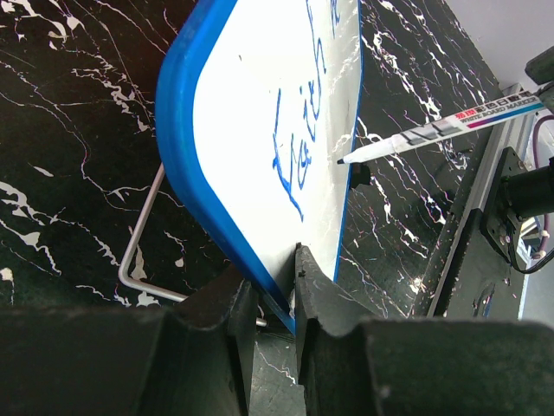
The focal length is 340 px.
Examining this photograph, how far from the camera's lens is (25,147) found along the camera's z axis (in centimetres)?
19.3

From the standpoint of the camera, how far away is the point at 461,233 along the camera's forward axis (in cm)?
42.1

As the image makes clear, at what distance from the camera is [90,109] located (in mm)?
217

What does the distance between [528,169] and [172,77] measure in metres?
0.683

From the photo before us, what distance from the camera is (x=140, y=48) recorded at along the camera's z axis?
247mm

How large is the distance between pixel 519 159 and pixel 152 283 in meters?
0.597

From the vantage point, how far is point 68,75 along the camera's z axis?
21.5 cm

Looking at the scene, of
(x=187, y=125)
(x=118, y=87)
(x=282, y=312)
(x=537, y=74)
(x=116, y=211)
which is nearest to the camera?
(x=187, y=125)

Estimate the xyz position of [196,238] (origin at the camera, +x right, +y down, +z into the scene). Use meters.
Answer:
(-0.056, 0.019, 0.233)

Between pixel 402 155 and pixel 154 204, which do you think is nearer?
pixel 154 204

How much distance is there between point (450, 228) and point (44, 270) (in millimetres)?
404

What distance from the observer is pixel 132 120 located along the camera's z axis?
9.06 inches

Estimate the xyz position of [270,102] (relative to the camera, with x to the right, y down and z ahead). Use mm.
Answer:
(-2, -34, 107)

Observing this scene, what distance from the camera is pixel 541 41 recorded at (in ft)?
1.935

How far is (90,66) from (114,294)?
5.95 inches

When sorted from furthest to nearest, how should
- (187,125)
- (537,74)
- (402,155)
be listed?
(402,155)
(537,74)
(187,125)

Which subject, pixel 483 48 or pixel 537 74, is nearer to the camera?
pixel 537 74

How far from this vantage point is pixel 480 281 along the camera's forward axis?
404 millimetres

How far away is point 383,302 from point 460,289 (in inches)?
4.97

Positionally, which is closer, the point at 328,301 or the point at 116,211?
the point at 328,301

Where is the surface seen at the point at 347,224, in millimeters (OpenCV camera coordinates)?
(64, 13, 313)

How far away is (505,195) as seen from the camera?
0.477 metres

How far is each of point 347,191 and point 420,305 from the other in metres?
0.146
